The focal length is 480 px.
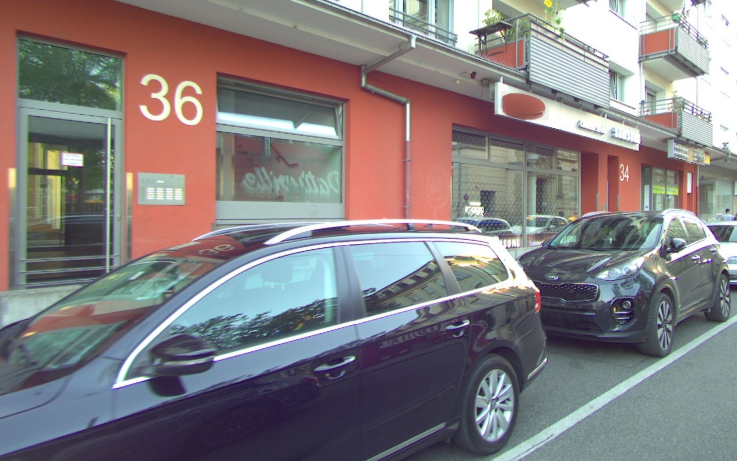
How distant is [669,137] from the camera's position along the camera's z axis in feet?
54.5

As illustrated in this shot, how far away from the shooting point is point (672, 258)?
226 inches

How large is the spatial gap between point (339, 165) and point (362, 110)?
3.39 feet

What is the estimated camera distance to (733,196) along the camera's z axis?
27.6 metres

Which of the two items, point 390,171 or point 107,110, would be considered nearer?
point 107,110

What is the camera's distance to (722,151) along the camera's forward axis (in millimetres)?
21014

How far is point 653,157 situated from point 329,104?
15.1 m

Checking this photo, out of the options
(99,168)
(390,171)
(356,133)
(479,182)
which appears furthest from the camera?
(479,182)

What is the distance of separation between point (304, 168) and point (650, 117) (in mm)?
13726

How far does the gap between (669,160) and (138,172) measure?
20088mm

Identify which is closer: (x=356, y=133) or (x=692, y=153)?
(x=356, y=133)

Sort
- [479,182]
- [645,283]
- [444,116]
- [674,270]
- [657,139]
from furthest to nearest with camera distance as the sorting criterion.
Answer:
[479,182] > [657,139] > [444,116] > [674,270] > [645,283]

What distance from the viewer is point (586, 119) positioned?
38.1ft

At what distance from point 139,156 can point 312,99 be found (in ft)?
10.1

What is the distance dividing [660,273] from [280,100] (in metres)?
5.95

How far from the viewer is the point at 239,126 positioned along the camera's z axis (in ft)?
23.4

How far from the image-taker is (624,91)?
17059 millimetres

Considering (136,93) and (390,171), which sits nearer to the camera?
(136,93)

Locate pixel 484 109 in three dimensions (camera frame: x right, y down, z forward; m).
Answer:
(2.65, -2.65, 10.82)

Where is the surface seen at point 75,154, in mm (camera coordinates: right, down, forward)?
(-3506, -880, 5820)

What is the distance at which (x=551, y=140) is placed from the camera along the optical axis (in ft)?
42.3

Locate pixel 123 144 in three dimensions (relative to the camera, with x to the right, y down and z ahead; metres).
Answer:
(-3.09, -1.05, 6.11)

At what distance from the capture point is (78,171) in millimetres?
5843
